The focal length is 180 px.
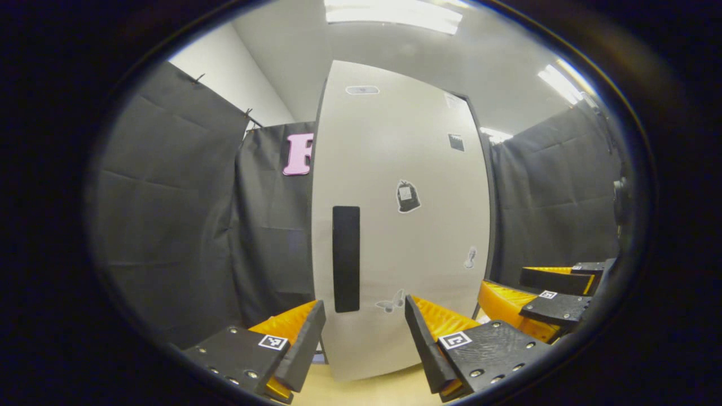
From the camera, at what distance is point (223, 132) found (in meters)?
0.836

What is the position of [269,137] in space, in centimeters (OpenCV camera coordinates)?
(-64.3, -55.0, 107.6)

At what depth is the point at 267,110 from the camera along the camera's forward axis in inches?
69.15

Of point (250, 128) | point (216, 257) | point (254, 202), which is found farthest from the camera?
point (250, 128)

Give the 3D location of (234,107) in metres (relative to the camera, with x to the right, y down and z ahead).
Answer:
(-0.925, -0.824, 0.895)

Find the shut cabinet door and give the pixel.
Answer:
(412, 146)

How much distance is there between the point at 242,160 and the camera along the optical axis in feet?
3.215

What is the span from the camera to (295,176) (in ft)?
3.334

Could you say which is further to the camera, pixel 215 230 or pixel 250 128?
pixel 250 128

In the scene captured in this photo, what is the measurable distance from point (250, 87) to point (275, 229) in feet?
6.202

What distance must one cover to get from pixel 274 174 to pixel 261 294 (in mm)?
821

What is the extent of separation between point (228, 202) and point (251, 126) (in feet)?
2.718

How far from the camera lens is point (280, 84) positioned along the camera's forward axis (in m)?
1.709

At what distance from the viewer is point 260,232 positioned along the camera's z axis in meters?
0.886

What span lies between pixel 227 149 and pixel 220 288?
0.951 metres

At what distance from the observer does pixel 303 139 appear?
108.1 centimetres

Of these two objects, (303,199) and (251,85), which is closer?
(303,199)

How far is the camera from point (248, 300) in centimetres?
77.3
